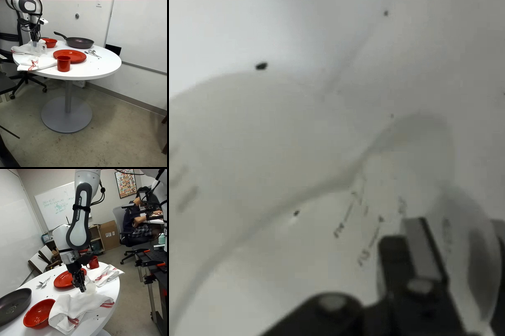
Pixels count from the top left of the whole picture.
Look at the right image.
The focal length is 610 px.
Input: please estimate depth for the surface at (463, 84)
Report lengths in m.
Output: The camera is 0.199 meters from the surface at (463, 84).
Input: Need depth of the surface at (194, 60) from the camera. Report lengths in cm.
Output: Roughly 20.2 centimeters.
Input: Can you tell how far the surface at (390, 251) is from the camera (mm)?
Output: That's 150 millimeters.
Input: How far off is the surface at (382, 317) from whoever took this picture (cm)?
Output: Depth: 12.4 centimeters.
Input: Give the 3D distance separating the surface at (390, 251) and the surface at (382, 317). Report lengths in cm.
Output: Roughly 2.9 centimeters.
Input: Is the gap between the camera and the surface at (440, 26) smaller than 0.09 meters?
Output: no
